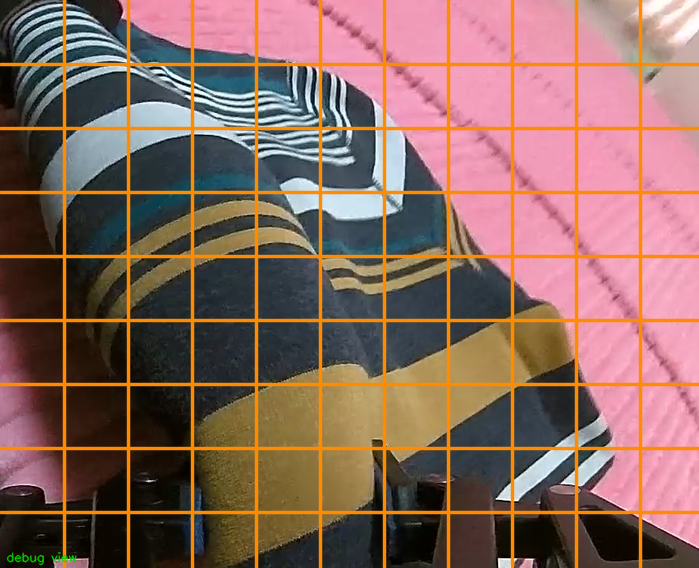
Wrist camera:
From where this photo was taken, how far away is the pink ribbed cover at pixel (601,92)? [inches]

34.8in

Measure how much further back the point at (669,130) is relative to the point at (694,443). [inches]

25.4in

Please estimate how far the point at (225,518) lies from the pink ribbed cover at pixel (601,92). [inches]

38.9in

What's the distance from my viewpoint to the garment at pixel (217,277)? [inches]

4.5in

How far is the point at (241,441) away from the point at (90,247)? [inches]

2.2in

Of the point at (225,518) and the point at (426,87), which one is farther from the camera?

the point at (426,87)

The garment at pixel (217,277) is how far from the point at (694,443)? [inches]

18.4in

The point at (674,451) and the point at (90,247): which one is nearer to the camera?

the point at (90,247)

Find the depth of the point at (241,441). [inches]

4.1in

